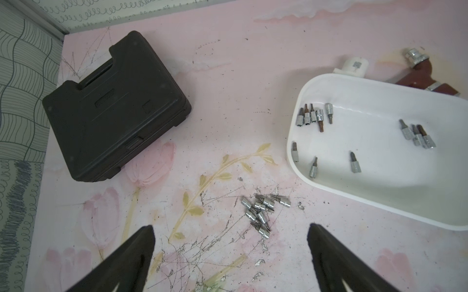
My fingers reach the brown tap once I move 31 cm right, 5 cm up and 22 cm forward.
